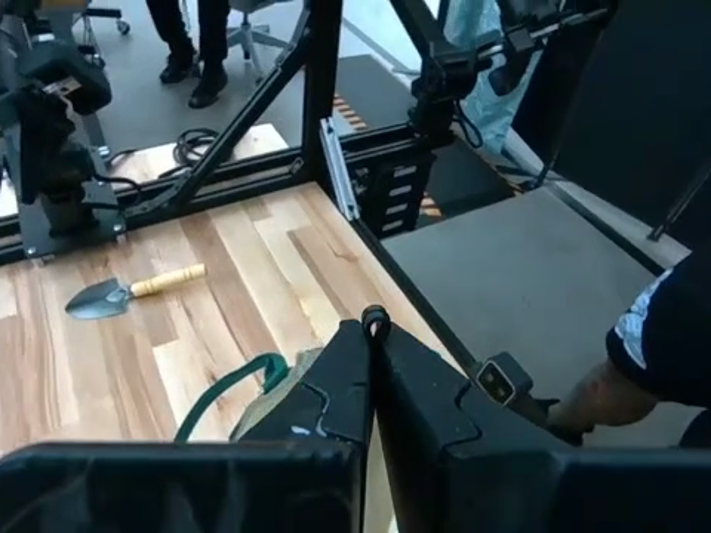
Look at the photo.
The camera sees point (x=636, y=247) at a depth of 83.6 in.
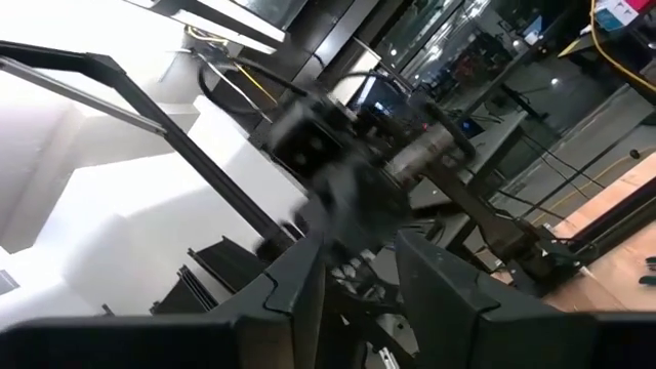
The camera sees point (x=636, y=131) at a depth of 102.6 in.
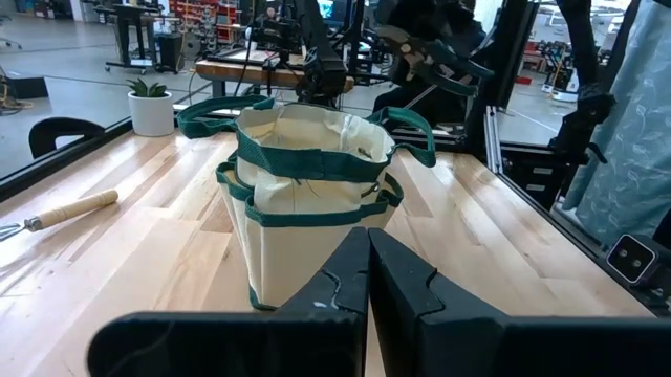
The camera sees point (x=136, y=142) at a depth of 25.0 in.
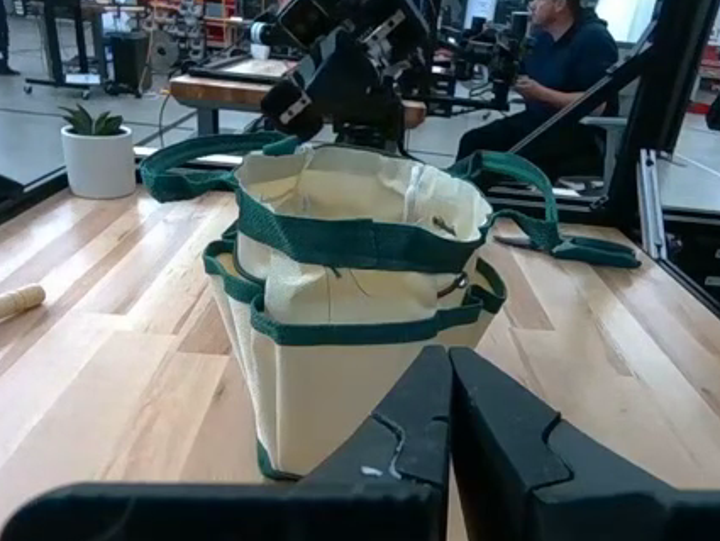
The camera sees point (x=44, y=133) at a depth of 141.9 in.
